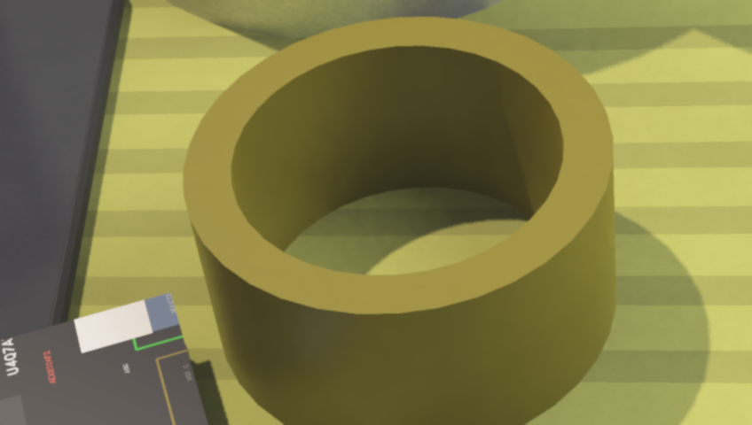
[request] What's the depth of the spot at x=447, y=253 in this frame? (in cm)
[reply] 45
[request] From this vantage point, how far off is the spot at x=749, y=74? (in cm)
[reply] 49
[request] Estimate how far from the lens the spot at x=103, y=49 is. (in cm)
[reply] 51
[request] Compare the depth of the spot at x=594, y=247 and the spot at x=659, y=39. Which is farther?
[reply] spot at x=659, y=39
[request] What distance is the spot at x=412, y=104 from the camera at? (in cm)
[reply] 45
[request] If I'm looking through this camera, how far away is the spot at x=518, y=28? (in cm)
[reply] 51
